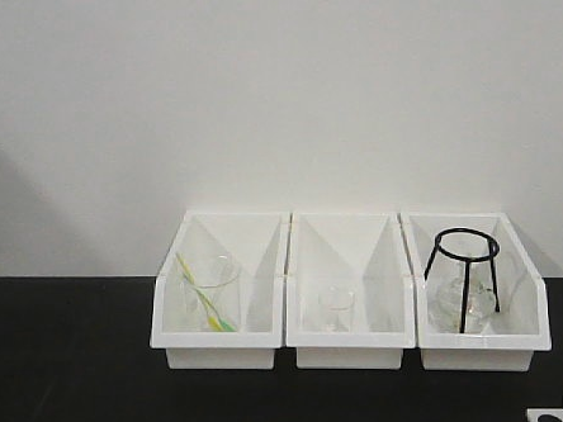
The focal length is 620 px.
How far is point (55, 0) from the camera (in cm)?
80.6
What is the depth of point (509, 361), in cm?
76.8
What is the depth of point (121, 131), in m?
0.871
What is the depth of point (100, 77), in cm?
84.7
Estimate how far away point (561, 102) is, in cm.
85.8
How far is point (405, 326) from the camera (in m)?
0.741
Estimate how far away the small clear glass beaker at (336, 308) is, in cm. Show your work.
Edges: (317, 308), (354, 308)
True size ≈ 5.4 cm
Size in the image = 354 - 317 = 37 px
Distance = focal length * true size / size in the image = 620 * 5.4 / 37 = 90.5 cm
